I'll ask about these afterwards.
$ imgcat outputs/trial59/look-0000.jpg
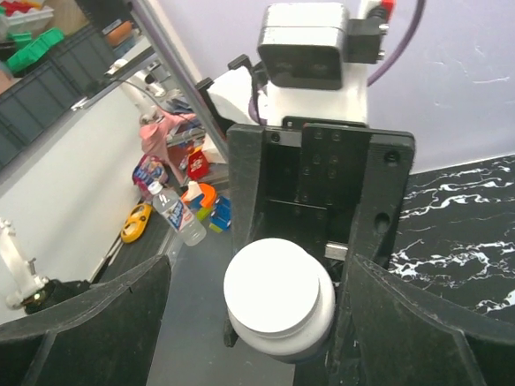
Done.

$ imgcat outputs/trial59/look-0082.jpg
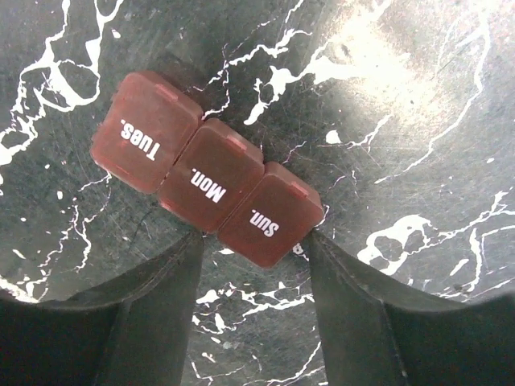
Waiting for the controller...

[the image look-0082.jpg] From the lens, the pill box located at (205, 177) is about 12 centimetres away.
